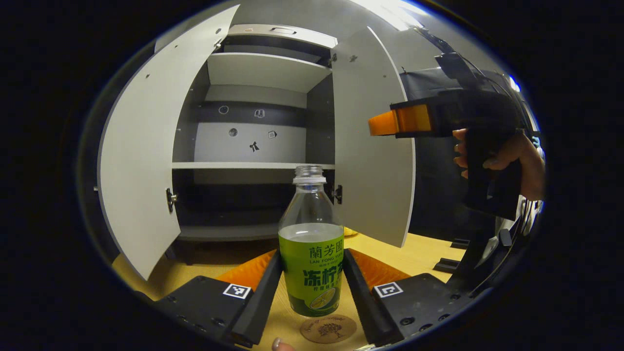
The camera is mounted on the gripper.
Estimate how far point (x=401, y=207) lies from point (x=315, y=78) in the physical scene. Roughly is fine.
66 centimeters

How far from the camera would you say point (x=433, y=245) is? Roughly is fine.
42 centimeters

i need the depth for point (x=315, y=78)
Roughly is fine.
56 centimeters

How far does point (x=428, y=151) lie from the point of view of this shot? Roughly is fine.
86 centimeters

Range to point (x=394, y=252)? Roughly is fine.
44 centimeters

